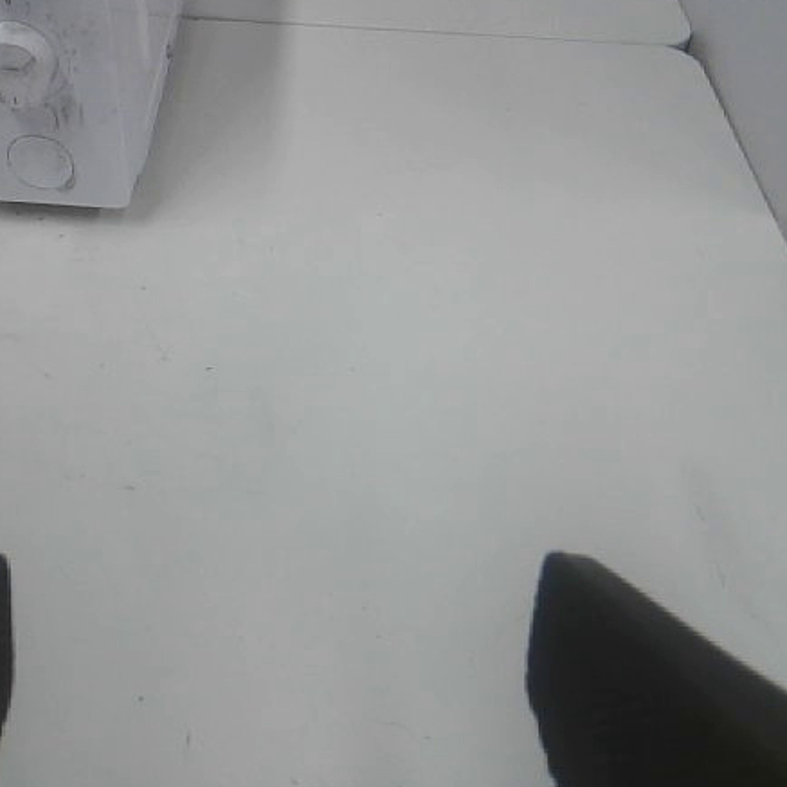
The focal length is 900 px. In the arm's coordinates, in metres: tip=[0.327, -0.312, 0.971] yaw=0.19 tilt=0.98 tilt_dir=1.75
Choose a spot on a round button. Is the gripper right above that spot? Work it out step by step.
Round button: at (42, 162)
Going straight down, the gripper lands: below the image
Offset right in the image: about -0.114 m
Offset up in the image: about 0.343 m
Image right, in the arm's axes = (cos(yaw), sin(yaw)) = (cos(0.19), sin(0.19)) = (0.982, 0.189)
Image up, in the arm's axes = (-sin(yaw), cos(yaw)) = (-0.189, 0.982)
Move = offset right * image right + offset up * image up = -0.114 * (0.982, 0.189) + 0.343 * (-0.189, 0.982) = (-0.177, 0.315) m
Target = tip + move = (0.327, -0.312) + (-0.177, 0.315) = (0.150, 0.003) m
Distance to move = sqrt((-0.177)^2 + 0.315^2) = 0.361 m
Lined up (within 0.02 m)? 0.361 >= 0.02, so no
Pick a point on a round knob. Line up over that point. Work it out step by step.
Round knob: at (17, 63)
Going straight down, the gripper lands: below the image
Offset right in the image: about -0.113 m
Offset up in the image: about 0.329 m
Image right, in the arm's axes = (cos(yaw), sin(yaw)) = (cos(0.19), sin(0.19)) = (0.982, 0.189)
Image up, in the arm's axes = (-sin(yaw), cos(yaw)) = (-0.189, 0.982)
Move = offset right * image right + offset up * image up = -0.113 * (0.982, 0.189) + 0.329 * (-0.189, 0.982) = (-0.173, 0.302) m
Target = tip + move = (0.327, -0.312) + (-0.173, 0.302) = (0.154, -0.010) m
Distance to move = sqrt((-0.173)^2 + 0.302^2) = 0.348 m
Lined up to begin with (within 0.02 m)? 0.348 >= 0.02, so no
